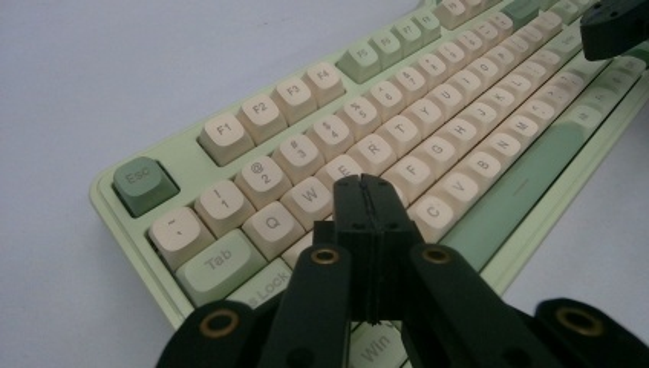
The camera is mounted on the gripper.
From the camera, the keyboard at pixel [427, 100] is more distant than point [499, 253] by 4 centimetres.
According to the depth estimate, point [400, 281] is 7 centimetres from the camera.
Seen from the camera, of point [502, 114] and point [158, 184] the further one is point [502, 114].
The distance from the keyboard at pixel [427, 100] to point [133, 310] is 16 centimetres.
